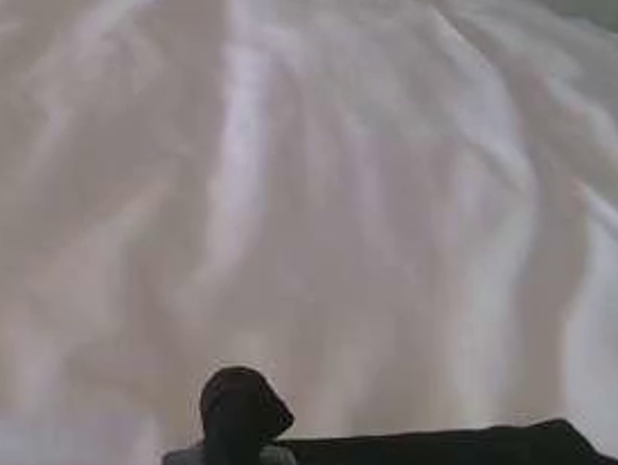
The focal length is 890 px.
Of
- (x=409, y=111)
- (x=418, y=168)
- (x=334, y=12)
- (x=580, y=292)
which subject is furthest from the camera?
(x=334, y=12)

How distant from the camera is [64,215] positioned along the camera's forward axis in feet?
1.089

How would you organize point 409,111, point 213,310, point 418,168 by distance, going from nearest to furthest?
1. point 213,310
2. point 418,168
3. point 409,111

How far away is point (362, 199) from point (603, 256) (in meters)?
0.124

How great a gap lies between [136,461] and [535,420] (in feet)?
0.510

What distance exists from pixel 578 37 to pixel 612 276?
0.826 meters

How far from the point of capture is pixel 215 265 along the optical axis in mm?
348

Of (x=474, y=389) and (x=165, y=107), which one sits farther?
(x=165, y=107)

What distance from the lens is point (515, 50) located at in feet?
3.124

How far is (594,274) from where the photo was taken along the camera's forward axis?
44.6 centimetres

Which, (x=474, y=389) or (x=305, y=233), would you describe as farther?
(x=305, y=233)

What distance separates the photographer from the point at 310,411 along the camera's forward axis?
289 millimetres

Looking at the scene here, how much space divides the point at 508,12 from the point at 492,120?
0.611 metres

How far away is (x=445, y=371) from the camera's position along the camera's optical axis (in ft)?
1.121

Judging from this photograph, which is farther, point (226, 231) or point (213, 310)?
point (226, 231)

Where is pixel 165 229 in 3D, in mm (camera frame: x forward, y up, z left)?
(357, 1, 58)

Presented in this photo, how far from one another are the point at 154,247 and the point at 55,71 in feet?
0.520

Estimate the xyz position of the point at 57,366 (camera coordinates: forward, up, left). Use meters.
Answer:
(0.257, -0.040, 0.075)

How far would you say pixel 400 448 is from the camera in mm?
273

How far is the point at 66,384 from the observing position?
25.1cm

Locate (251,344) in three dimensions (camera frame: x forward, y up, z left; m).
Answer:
(0.312, -0.039, 0.021)

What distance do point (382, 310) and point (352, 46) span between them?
14.11 inches

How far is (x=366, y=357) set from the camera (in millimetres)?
332
